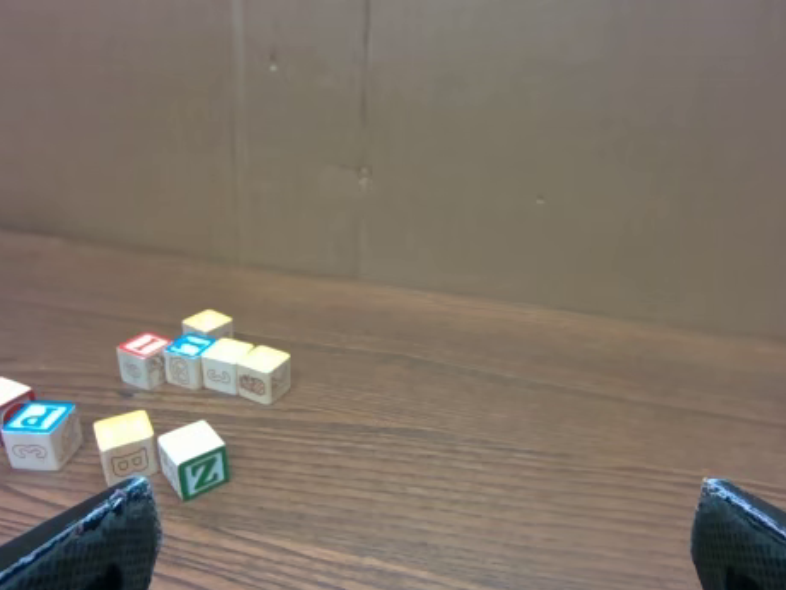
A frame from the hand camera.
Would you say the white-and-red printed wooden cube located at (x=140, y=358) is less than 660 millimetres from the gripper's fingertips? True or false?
True
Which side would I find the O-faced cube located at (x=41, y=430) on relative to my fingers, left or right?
Left for the O-faced cube located at (x=41, y=430).
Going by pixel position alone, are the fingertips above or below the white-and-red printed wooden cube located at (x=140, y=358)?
The fingertips appear below the white-and-red printed wooden cube located at (x=140, y=358) in the camera image.
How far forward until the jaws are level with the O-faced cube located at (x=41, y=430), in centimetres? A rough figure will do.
20 centimetres along the approach axis.
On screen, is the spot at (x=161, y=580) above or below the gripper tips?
The spot at (x=161, y=580) appears below the gripper tips in the 2D image.
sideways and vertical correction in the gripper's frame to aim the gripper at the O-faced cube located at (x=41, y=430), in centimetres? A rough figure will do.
Shift 23 centimetres left and 14 centimetres down.
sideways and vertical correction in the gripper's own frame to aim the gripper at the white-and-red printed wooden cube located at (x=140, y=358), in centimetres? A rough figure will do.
Move 21 centimetres left and 14 centimetres down.
